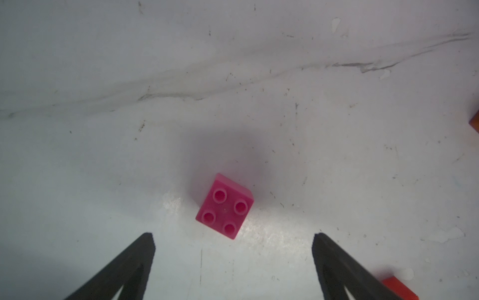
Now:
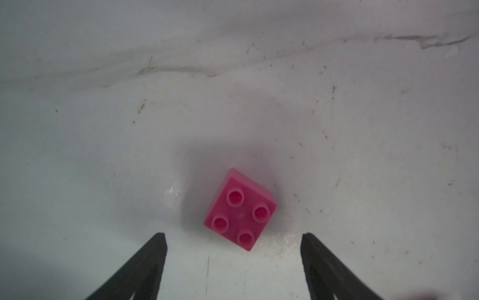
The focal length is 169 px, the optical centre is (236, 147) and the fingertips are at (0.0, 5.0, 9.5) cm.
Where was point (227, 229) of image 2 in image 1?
[214, 222]
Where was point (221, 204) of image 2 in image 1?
[209, 201]
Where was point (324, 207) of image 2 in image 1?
[295, 201]
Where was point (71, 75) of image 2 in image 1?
[82, 102]
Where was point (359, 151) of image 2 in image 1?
[320, 154]
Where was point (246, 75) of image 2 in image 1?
[226, 97]
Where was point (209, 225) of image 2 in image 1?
[199, 219]
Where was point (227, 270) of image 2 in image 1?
[217, 260]
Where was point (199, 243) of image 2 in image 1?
[193, 237]
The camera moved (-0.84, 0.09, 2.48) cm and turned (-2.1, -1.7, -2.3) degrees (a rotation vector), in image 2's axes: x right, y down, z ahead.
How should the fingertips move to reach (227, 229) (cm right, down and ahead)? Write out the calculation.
Match in image 1: (214, 222)
Lens distortion: small
Corrected for the turn = (214, 222) rotated by (2.1, 1.7, 2.3) degrees = (217, 214)
Disparity in y = 214 - 229 = -15 px
Pixels from centre = 214 - 147 = 67 px
Depth = (focal length * move down - pixels from centre * move ahead) / disparity = (169 * 0.09 - 67 * 2.48) / (-15) = (15.21 - 166.16) / (-15) = -150.95 / (-15) = 10.1 cm
Right of the camera ≈ -0.5 cm
Down from the camera ≈ 4.6 cm
Offset = (right, down, depth) - fingertips = (-0.5, 4.6, 10.1) - (0.0, 5.0, 9.5) = (-0.5, -0.4, 0.6) cm
Between the fingers? maybe
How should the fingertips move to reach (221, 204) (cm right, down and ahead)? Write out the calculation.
Match in image 1: (209, 201)
Lens distortion: small, but non-square pixels can throw off triangulation
Estimated depth ≈ 9.2 cm
Right of the camera ≈ -0.8 cm
Down from the camera ≈ 2.9 cm
Offset = (right, down, depth) - fingertips = (-0.8, 2.9, 9.2) - (0.0, 5.0, 9.5) = (-0.8, -2.1, -0.3) cm
Between the fingers? no
